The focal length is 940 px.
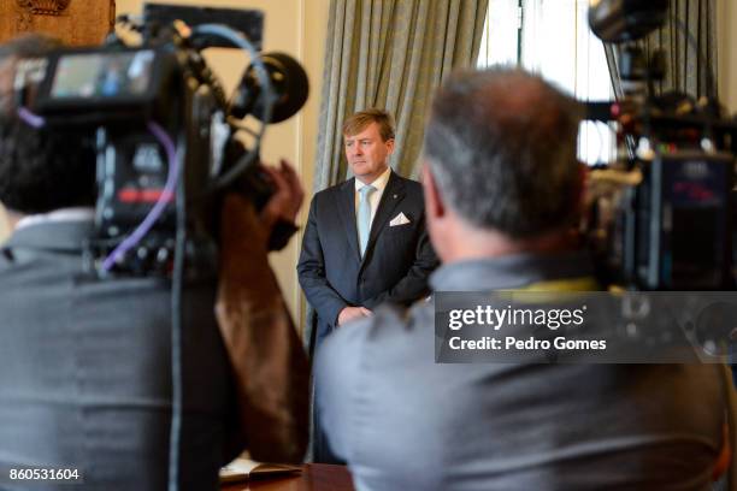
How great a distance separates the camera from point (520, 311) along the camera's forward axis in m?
1.22

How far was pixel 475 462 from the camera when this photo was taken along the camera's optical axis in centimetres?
119

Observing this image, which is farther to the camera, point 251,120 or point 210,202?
point 251,120

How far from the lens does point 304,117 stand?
4613 mm

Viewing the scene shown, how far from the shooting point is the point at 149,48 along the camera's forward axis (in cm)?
121

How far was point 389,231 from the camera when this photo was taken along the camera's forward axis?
3859mm

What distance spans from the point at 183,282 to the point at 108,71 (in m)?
0.32

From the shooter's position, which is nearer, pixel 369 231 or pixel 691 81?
pixel 369 231

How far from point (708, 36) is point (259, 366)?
4.07 metres

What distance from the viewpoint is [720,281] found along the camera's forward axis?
1.16m

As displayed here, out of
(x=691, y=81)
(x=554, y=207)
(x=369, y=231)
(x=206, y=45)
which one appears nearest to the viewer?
(x=554, y=207)

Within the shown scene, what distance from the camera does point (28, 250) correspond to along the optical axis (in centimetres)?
139

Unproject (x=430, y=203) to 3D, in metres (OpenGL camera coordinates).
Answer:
(0.08, 0.05, -1.22)

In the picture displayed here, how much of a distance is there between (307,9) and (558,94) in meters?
3.56

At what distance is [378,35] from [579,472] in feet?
12.0

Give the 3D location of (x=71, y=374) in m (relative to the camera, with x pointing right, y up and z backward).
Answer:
(-0.43, -0.19, -1.37)

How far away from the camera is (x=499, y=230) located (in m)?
1.17

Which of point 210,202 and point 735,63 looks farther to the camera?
point 735,63

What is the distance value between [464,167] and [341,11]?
3520 millimetres

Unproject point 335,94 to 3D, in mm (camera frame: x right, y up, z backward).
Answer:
(-160, 731, -4535)

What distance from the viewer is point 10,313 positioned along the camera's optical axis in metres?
1.40

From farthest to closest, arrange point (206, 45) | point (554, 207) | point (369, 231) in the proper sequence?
1. point (369, 231)
2. point (206, 45)
3. point (554, 207)

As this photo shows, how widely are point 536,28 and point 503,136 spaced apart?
3.94 m
